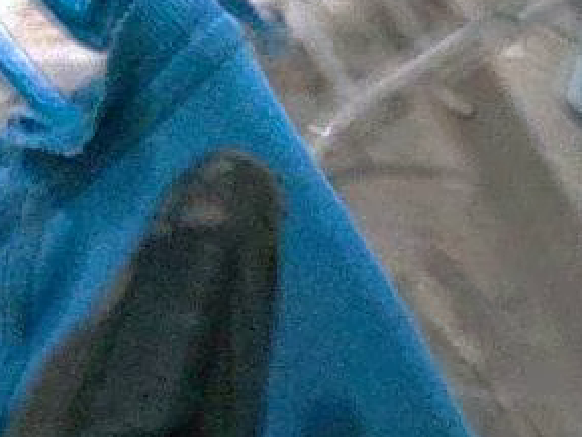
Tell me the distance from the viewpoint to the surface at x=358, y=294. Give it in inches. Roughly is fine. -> 5 in
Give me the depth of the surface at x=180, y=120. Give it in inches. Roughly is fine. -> 5 in
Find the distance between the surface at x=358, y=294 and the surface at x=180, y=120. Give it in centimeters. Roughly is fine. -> 4 cm
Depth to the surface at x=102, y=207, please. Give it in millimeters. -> 136 mm
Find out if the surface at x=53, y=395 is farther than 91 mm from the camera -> nope
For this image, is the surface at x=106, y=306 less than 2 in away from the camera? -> nope
